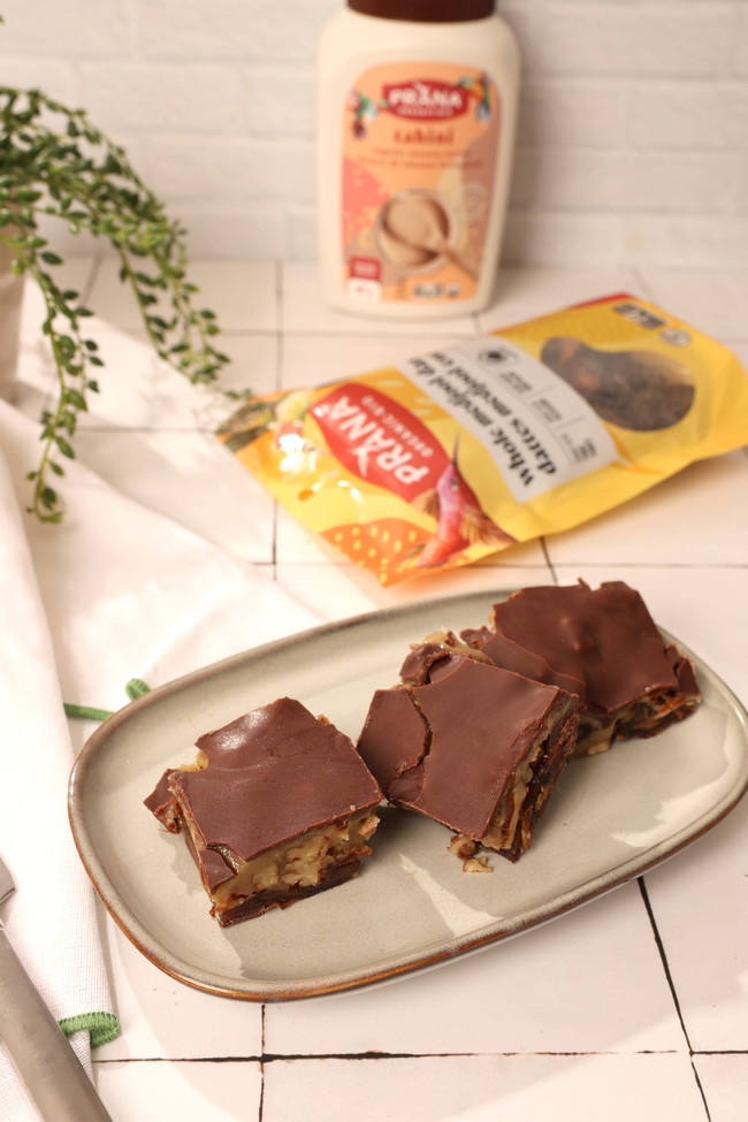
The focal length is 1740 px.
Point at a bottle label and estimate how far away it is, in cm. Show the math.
Position in the image: (418, 182)
Endpoints: (404, 302), (429, 62)
Apparent size = √((429 - 404)² + (302 - 62)²) = 241 px
Actual size ≈ 10.0 cm
Depth = focal length · actual size / apparent size = 1740 · 10.0 / 241 = 72.2 cm
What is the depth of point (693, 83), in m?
0.768
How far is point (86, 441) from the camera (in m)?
0.659
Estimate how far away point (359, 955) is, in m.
0.439
